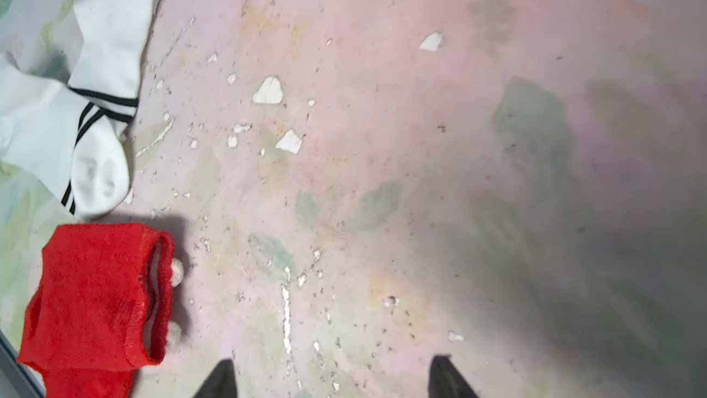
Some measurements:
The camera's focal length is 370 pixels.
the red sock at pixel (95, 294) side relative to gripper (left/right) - left
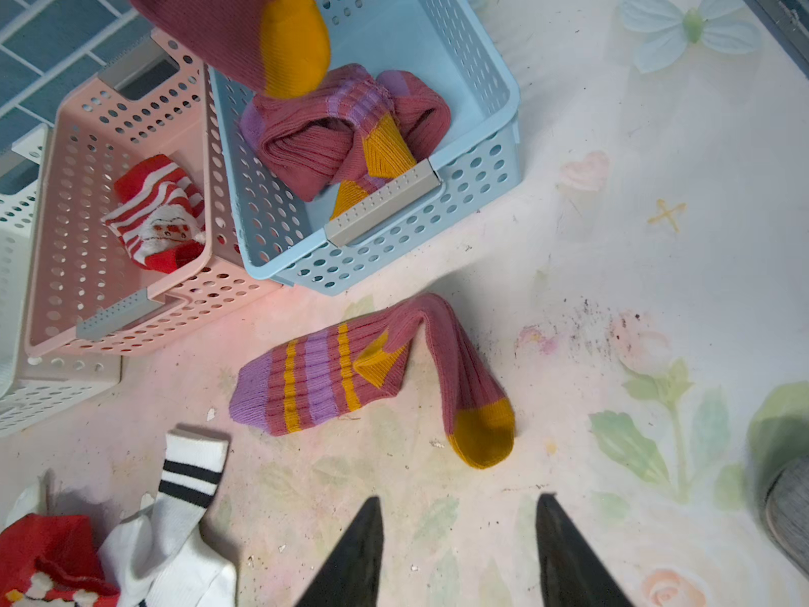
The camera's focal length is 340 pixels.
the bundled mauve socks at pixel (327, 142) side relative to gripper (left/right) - left
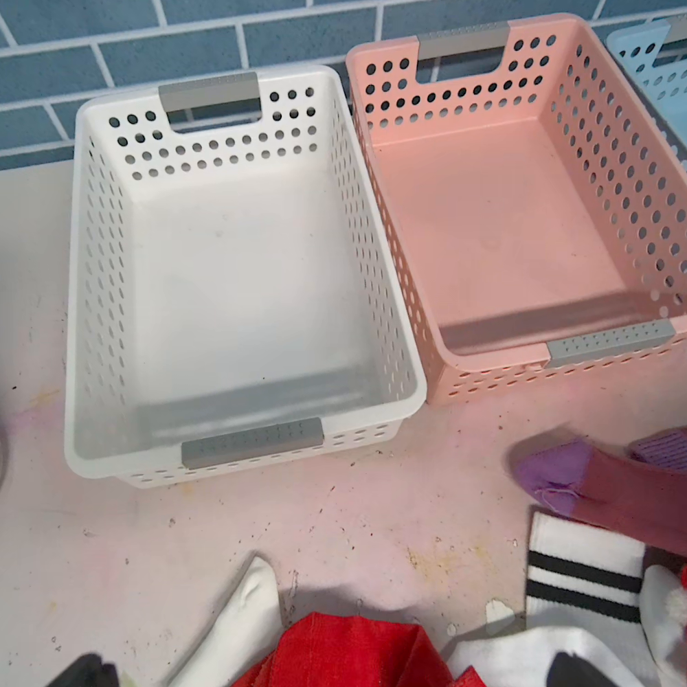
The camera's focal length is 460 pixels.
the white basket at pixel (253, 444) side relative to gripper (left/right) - left
